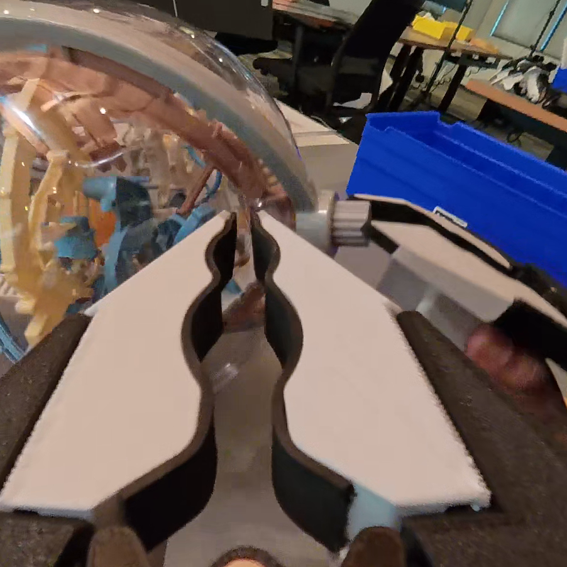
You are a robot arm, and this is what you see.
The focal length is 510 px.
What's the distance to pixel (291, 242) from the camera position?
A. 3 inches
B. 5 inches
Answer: B
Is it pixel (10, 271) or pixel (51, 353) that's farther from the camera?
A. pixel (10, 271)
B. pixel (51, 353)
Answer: A
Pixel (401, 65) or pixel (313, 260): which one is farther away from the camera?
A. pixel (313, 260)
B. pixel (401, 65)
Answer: B
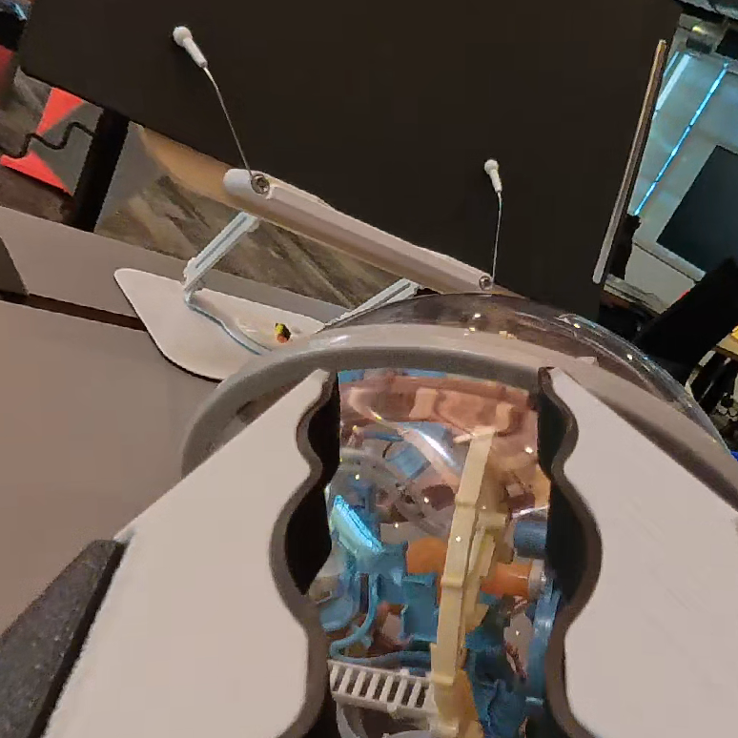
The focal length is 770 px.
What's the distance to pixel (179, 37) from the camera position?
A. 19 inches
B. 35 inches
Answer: A
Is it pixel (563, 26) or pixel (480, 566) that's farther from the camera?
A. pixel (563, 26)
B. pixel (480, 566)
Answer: A
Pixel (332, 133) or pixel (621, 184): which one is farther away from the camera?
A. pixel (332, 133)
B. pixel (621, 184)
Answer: B
